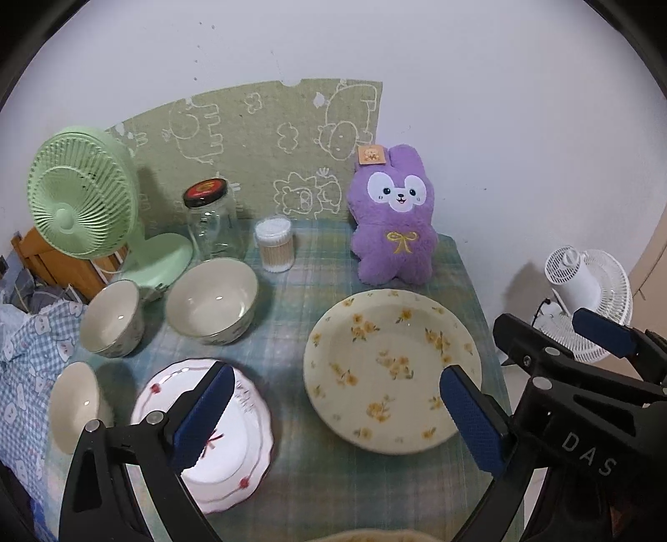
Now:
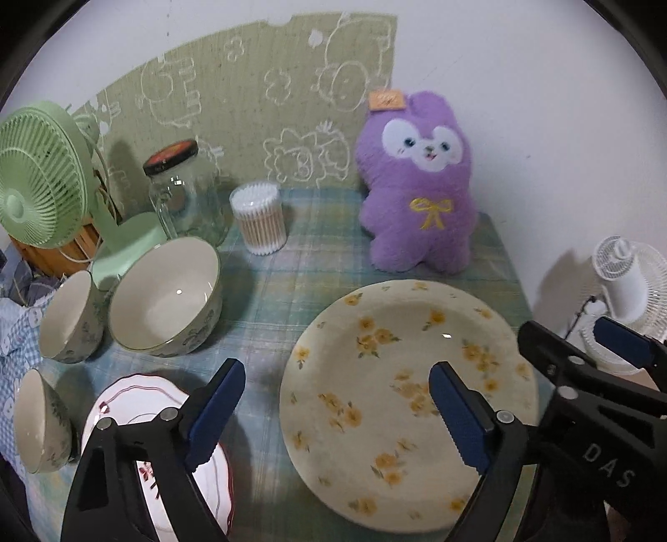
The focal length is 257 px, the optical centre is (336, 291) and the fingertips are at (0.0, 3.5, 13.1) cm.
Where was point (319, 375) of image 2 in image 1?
[327, 352]
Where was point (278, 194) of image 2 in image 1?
[290, 227]
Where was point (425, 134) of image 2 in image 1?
[399, 183]
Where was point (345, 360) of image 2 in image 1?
[344, 343]
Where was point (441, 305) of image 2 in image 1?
[408, 306]
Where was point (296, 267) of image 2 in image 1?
[304, 281]
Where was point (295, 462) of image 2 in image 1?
[315, 405]
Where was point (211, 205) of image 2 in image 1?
[235, 233]
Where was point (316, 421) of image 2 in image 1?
[327, 380]
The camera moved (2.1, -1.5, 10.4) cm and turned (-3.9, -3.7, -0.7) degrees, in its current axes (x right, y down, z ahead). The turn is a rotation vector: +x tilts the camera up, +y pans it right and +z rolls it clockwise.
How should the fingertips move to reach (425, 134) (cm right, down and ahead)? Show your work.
Match in image 1: (399, 183)
Lens distortion: too large to triangulate
Estimated depth ≈ 21.7 cm
Right of the camera ≈ 9.2 cm
Down from the camera ≈ -16.3 cm
From the fingertips = (right, down, depth) − fingertips = (9.2, -16.3, 21.7) − (0.0, 3.5, 13.1) = (9.2, -19.8, 8.6) cm
Between the fingers? no
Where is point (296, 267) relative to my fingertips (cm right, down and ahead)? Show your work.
Match in image 1: (304, 281)
Lens distortion: small
Without the rotation = (304, 281) rotated by (3.9, 3.7, 0.7) degrees = (321, 263)
Parallax in x = 321 − 296 = 25 px
Pixels from centre = 321 − 336 = -15 px
Depth = (focal length × move right − pixels from centre × move ahead) / parallax = (257 × 2.1 − (-15) × 10.4) / 25 = (539.7 − (-156)) / 25 = 695.7 / 25 = 27.8 cm
Right of the camera = (x − centre x) × depth / focal length = (296 − 336) × 27.8 / 257 = -4.3 cm
Down from the camera = (y − centre y) × depth / focal length = (267 − 291) × 27.8 / 257 = -2.6 cm
From the fingertips = (right, down, depth) − fingertips = (-4.3, -2.6, 27.8) − (0.0, 3.5, 13.1) = (-4.3, -6.1, 14.7) cm
Between the fingers? no
